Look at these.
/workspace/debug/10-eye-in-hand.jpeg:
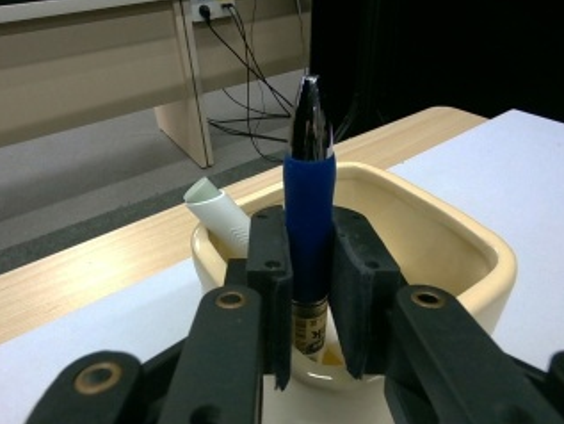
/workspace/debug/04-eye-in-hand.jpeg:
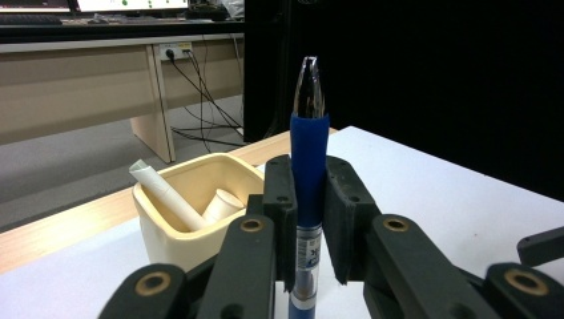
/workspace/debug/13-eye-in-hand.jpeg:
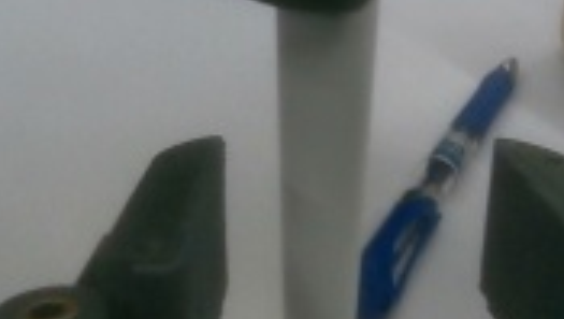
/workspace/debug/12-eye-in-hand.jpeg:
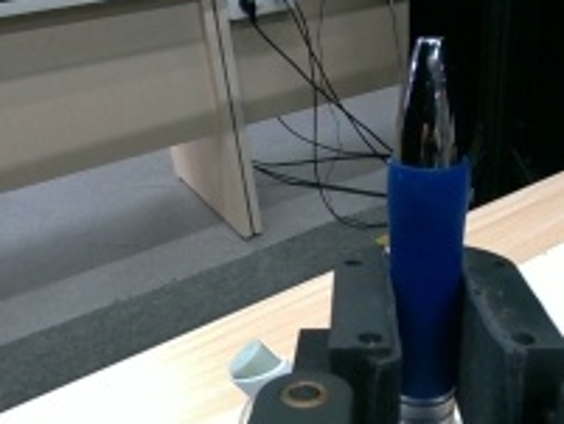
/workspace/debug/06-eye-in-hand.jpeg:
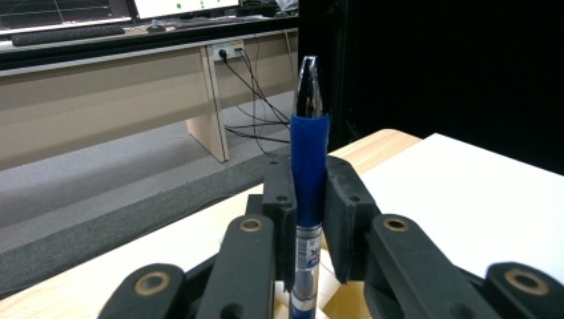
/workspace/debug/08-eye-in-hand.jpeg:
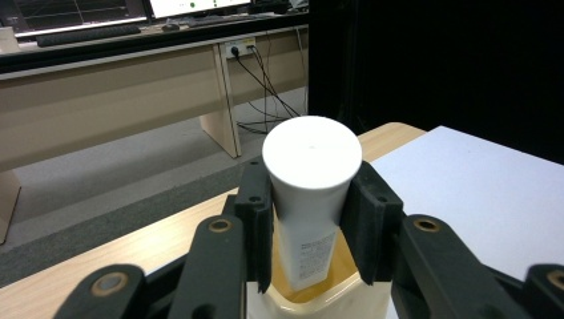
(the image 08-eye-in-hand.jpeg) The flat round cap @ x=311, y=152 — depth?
84 millimetres

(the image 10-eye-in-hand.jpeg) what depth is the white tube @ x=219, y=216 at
124 millimetres

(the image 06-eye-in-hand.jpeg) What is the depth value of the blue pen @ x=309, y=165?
94 millimetres

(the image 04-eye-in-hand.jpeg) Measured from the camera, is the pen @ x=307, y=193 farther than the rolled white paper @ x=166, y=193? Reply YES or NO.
NO

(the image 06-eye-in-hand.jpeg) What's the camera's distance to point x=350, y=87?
1339 millimetres

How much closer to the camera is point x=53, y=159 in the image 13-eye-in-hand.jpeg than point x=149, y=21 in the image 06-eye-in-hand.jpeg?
1355 millimetres

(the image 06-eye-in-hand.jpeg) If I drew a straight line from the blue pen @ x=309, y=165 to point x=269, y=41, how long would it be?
1662 millimetres

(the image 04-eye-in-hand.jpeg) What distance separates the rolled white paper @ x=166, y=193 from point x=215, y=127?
1952 millimetres

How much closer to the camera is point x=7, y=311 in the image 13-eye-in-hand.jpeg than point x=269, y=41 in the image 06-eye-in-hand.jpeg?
1546 millimetres

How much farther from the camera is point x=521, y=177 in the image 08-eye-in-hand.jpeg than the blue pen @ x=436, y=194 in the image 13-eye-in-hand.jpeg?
167 millimetres

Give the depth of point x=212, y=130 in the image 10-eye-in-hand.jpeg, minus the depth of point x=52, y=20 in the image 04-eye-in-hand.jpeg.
751 millimetres

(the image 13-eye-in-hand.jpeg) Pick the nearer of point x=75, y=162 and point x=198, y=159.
point x=198, y=159

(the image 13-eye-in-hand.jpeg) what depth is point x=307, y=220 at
110 millimetres

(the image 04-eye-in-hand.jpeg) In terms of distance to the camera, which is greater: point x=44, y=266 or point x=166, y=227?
point x=44, y=266

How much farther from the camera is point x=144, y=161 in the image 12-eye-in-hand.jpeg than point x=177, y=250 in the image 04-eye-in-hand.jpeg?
2297 millimetres

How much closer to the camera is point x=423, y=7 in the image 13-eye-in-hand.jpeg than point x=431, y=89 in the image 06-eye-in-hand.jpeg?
729 millimetres

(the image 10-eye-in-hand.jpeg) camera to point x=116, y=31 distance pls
1287 millimetres

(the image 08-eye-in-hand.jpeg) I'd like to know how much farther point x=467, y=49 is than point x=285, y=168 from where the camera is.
845 millimetres

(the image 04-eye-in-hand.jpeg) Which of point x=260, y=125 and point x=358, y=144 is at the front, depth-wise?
point x=358, y=144

